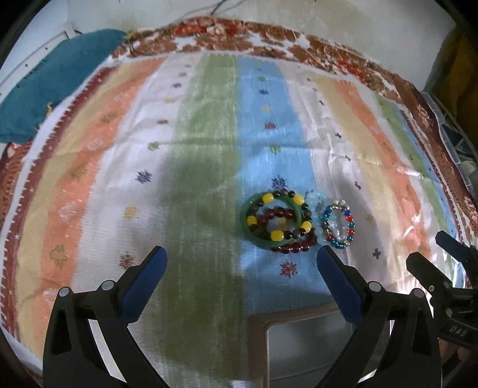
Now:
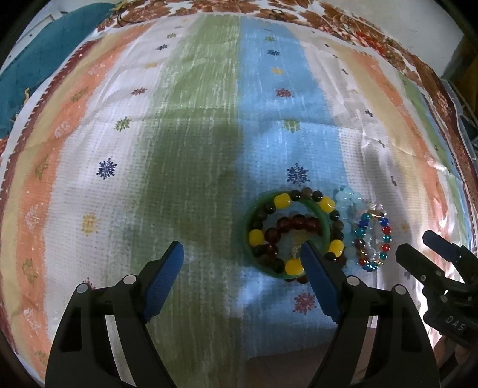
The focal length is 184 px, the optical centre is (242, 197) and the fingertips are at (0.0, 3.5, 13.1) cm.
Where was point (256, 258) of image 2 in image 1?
[252, 232]
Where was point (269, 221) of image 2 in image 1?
[259, 211]
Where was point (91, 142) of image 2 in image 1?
[129, 157]
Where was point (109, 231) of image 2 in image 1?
[148, 217]
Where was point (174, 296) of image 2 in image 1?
[196, 260]
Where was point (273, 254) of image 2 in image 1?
[263, 230]
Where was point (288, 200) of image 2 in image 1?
[271, 197]
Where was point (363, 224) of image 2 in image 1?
[326, 212]
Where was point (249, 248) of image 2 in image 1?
[247, 227]
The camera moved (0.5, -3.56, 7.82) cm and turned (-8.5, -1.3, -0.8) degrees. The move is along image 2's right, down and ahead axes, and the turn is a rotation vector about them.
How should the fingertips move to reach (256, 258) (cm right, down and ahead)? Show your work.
Match in image 1: (252, 232)
Lens distortion: small
Without the rotation = (252, 232) rotated by (8.5, 1.3, 0.8) degrees = (256, 204)
Disparity in y = 204 − 258 = -54 px
Pixels from centre = 204 − 197 = 7 px
Depth = (focal length × move down − pixels from centre × move ahead) / disparity = (184 × (-3.56) − 7 × 7.82) / (-54) = (-655.04 − 54.74) / (-54) = -709.78 / (-54) = 13.1 cm
Right of the camera ≈ 1.0 cm
Down from the camera ≈ 4.5 cm
From the fingertips = (right, down, depth) − fingertips = (1.0, 4.5, 13.1) − (0.0, 3.5, 13.1) = (1.0, 1.0, 0.0) cm
Between the fingers? maybe
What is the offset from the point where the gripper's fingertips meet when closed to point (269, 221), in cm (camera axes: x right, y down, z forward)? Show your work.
Match in image 1: (259, 211)
Lens distortion: small
Without the rotation = (259, 211) rotated by (8.5, 1.3, 0.8) degrees = (263, 184)
Disparity in y = 184 − 221 = -37 px
Pixels from centre = 184 − 197 = -13 px
Depth = (focal length × move down − pixels from centre × move ahead) / disparity = (184 × (-3.56) − (-13) × 7.82) / (-37) = (-655.04 − (-101.66)) / (-37) = -553.38 / (-37) = 15.0 cm
Right of the camera = (x − centre x) × depth / focal length = (269 − 242) × 15.0 / 184 = 2.2 cm
Down from the camera = (y − centre y) × depth / focal length = (221 − 197) × 15.0 / 184 = 2.0 cm
From the fingertips = (right, down, depth) − fingertips = (2.2, 2.0, 15.0) − (0.0, 3.5, 13.1) = (2.2, -1.5, 1.9) cm
Between the fingers? no
